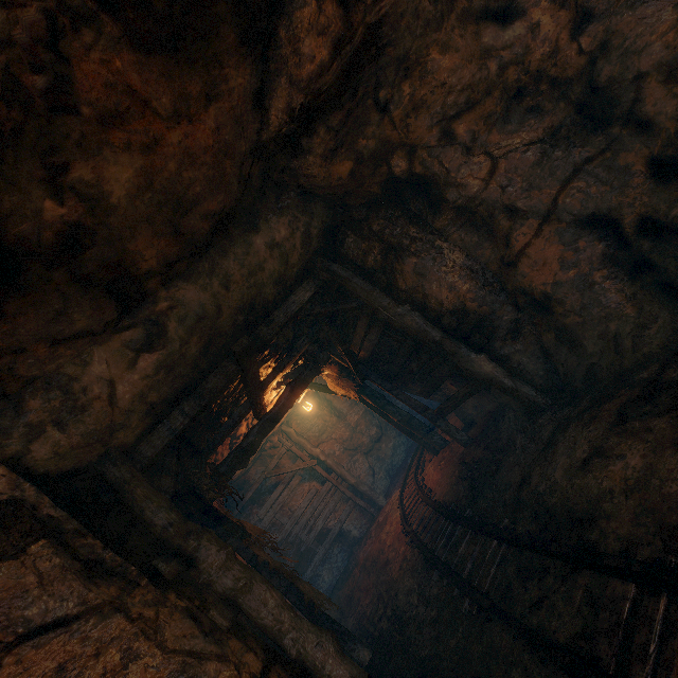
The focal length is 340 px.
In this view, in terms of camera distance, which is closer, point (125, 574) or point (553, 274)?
point (125, 574)

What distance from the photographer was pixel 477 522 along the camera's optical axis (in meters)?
4.59

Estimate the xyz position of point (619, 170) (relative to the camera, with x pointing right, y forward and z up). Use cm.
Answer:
(328, 397, 198)

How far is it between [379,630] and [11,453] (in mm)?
5936

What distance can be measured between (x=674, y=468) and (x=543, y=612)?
1554mm

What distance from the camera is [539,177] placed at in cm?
447

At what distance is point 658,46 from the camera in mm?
3422

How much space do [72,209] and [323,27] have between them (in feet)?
9.77

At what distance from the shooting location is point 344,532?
37.6ft

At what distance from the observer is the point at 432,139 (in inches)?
185

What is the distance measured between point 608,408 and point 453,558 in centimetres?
290

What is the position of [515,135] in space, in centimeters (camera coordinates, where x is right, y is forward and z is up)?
(247, 474, 285)

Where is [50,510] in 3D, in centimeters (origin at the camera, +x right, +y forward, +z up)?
(-277, 326, -164)

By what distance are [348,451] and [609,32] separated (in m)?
12.6

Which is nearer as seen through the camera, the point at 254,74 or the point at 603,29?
the point at 254,74

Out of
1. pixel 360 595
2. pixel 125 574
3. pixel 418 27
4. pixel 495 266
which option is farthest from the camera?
pixel 360 595

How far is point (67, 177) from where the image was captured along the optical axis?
248 cm

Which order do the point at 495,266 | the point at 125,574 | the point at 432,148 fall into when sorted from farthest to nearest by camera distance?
the point at 495,266, the point at 432,148, the point at 125,574

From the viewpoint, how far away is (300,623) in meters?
3.48

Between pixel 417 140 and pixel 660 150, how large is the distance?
106 inches

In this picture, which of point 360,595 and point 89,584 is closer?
point 89,584

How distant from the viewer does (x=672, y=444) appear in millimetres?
2676

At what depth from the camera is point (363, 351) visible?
7414 millimetres
